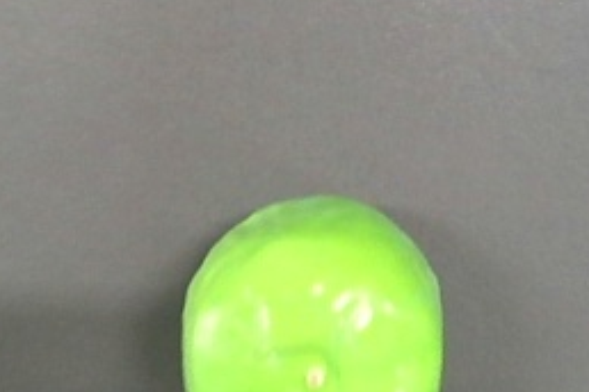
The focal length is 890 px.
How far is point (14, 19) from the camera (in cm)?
27.9
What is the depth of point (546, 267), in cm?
27.9
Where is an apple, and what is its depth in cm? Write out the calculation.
Pixel: (313, 340)
Opposite edges: (181, 345), (444, 345)
Size in pixels = 444 - 181 = 263 px
Physical size ≈ 6.7 cm
Depth = focal length · physical size / size in pixels = 890 · 6.7 / 263 = 22.7 cm
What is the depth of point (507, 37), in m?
0.278
